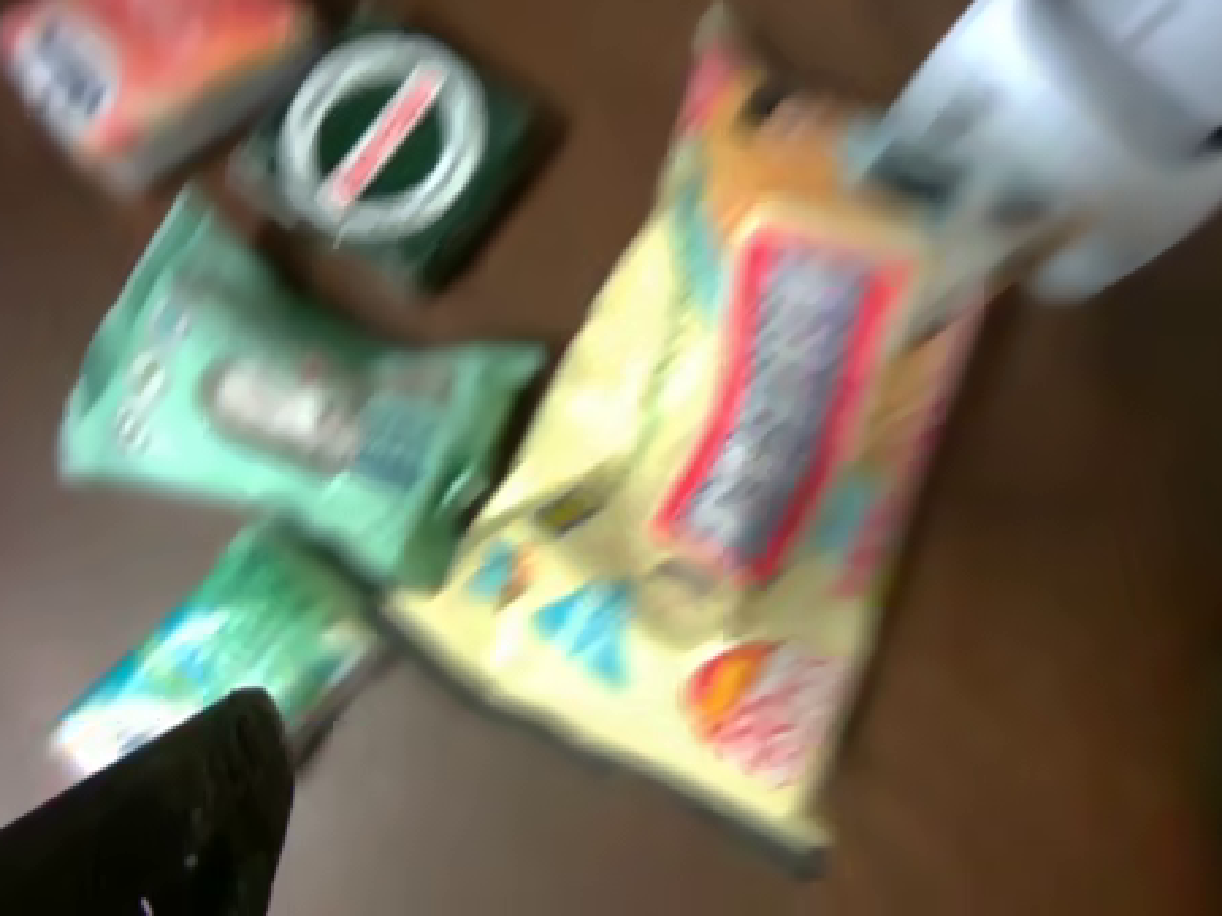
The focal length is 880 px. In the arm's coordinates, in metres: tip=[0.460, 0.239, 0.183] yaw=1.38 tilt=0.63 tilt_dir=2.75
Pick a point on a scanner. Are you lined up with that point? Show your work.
Scanner: at (1158, 63)
Going straight down, the gripper lands at: (644, 660)
Gap right in the image ≈ 0.134 m
Gap up in the image ≈ 0.157 m
Image right, in the arm's axes = (cos(yaw), sin(yaw)) = (cos(1.38), sin(1.38)) = (0.190, 0.982)
Image up, in the arm's axes = (-sin(yaw), cos(yaw)) = (-0.982, 0.190)
Move = gap right * image right + gap up * image up = 0.134 * (0.190, 0.982) + 0.157 * (-0.982, 0.190) = (-0.129, 0.161) m
Target = tip + move = (0.460, 0.239) + (-0.129, 0.161) = (0.331, 0.400) m
Length of the move = sqrt((-0.129)^2 + 0.161^2) = 0.206 m
Lined up (within 0.02 m)? 0.206 >= 0.02, so no
